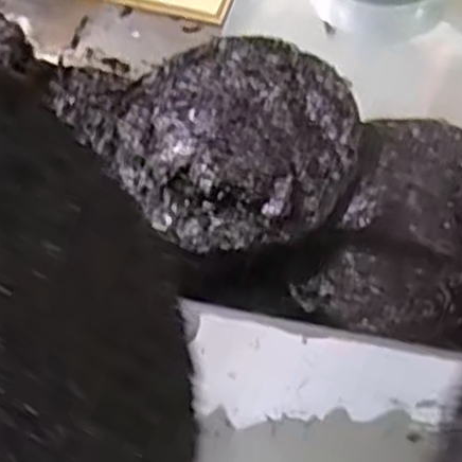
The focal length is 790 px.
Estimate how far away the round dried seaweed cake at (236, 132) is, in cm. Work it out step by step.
Edge pixels: (115, 141), (359, 141)
Real span ~ 19.1 cm
Span in pixels = 359 - 115 = 244 px
Distance = focal length * real span / span in pixels = 790 * 19.1 / 244 = 61.8 cm
